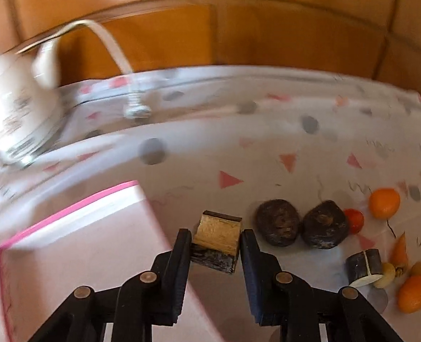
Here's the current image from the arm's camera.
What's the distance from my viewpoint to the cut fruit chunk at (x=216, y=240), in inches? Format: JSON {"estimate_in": 4.5}
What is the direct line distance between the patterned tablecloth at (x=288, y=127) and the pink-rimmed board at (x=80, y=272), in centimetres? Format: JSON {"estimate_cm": 30.6}
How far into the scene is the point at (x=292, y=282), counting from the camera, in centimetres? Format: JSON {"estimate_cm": 6.9}
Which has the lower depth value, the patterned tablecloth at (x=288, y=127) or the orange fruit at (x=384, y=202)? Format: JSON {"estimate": "orange fruit"}
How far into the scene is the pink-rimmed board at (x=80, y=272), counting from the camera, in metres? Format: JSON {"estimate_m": 0.166}
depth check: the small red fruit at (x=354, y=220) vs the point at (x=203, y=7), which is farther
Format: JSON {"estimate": "point at (x=203, y=7)"}
